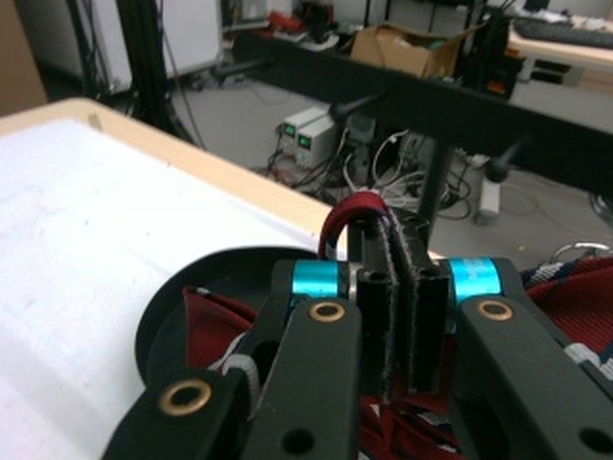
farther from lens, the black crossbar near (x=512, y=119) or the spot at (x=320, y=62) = spot at (x=320, y=62)
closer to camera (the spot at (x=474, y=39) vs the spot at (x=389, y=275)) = spot at (x=389, y=275)
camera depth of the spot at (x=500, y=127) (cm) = 17
